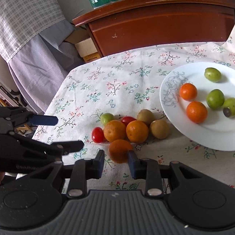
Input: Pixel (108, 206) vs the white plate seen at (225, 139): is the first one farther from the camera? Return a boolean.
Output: False
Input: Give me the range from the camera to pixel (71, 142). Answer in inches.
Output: 7.1 in.
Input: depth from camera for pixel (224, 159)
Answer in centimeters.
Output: 13.1 cm.
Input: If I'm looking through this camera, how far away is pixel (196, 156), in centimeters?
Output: 15.0 cm.
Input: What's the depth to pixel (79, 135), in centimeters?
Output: 24.6 cm.
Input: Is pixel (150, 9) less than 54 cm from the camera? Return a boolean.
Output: True
